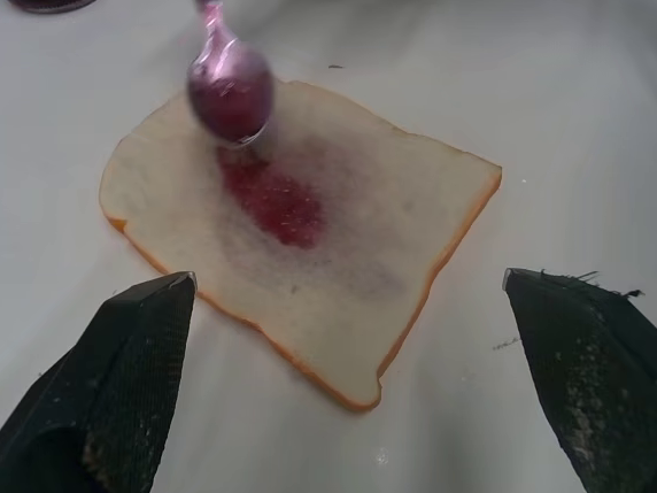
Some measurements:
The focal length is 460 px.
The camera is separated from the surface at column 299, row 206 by 16.5 centimetres.
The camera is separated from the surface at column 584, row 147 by 19.3 centimetres.
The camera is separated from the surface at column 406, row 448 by 12.8 centimetres.
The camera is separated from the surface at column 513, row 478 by 12.4 centimetres.
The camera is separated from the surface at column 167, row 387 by 8.4 centimetres.
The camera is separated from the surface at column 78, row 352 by 6.6 centimetres.
